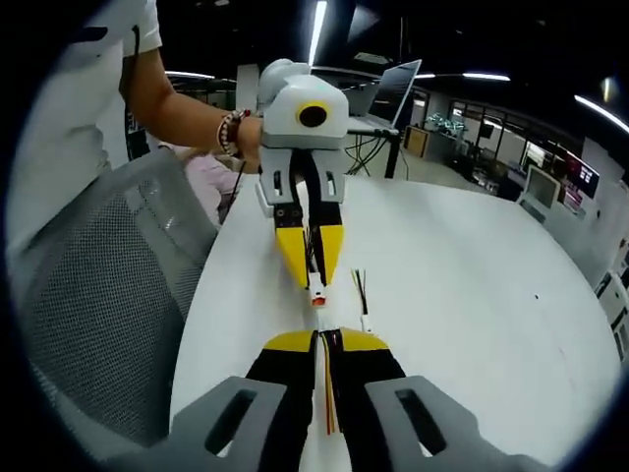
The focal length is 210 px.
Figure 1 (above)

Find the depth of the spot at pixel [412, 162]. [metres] 3.970 meters.
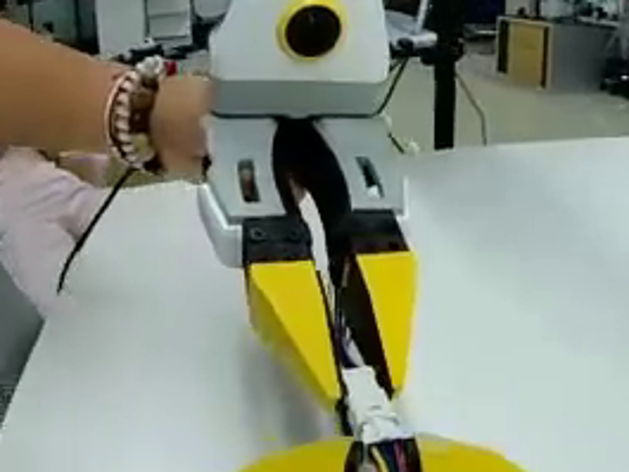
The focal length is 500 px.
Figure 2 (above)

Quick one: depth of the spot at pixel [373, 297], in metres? 0.158 meters.
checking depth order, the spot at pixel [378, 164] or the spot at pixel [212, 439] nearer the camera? The spot at pixel [378, 164].
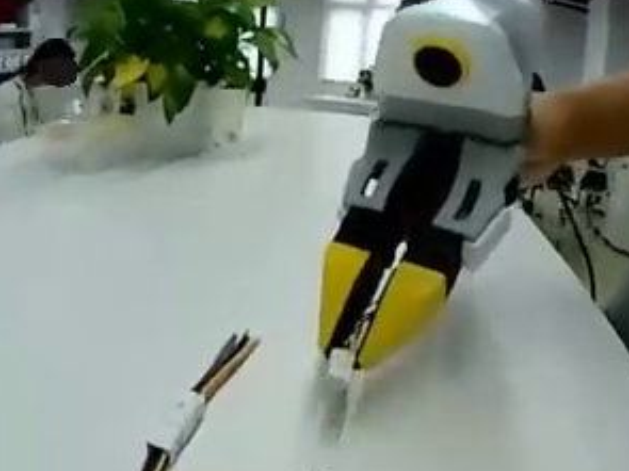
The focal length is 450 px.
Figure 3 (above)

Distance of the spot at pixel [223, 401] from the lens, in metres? 0.190 meters.
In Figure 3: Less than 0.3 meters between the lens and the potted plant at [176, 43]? No.
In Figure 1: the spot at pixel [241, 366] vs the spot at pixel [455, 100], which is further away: The spot at pixel [455, 100].
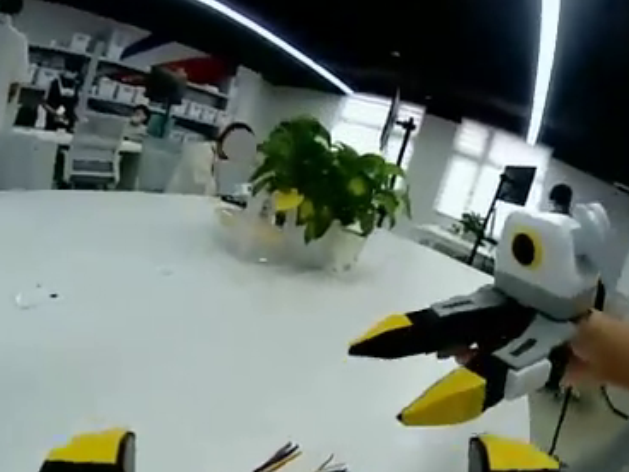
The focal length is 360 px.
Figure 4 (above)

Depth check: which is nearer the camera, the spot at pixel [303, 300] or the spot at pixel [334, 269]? The spot at pixel [303, 300].
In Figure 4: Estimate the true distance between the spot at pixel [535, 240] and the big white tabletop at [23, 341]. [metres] 0.465 meters.
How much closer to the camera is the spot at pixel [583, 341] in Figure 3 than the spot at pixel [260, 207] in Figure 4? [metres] 0.687 meters.
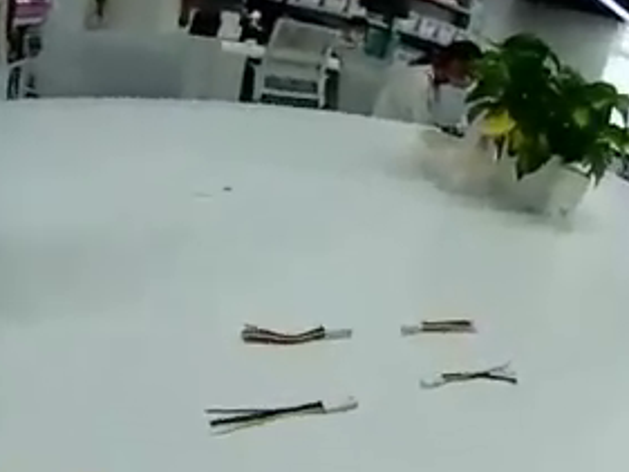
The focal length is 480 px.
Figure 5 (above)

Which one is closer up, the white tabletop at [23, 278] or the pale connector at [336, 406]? The pale connector.
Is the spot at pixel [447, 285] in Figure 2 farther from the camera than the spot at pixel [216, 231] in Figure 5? No.
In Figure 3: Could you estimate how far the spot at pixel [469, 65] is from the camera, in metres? 0.184 meters.
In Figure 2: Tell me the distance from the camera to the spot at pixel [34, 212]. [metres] 1.132 meters.
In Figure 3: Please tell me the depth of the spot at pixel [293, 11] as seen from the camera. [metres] 5.165 meters.
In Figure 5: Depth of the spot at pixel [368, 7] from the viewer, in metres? 4.153 meters.
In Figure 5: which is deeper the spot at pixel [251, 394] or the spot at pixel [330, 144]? The spot at pixel [330, 144].
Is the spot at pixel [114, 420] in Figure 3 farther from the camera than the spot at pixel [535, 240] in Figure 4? No.
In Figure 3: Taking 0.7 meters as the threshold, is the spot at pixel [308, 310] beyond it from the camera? No.
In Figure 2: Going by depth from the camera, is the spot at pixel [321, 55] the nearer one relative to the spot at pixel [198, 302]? Yes.
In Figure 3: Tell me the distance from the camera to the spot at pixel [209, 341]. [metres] 0.233 meters.
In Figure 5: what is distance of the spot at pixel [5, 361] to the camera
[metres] 0.277 meters.
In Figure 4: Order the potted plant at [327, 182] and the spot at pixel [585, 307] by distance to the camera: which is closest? The spot at pixel [585, 307].
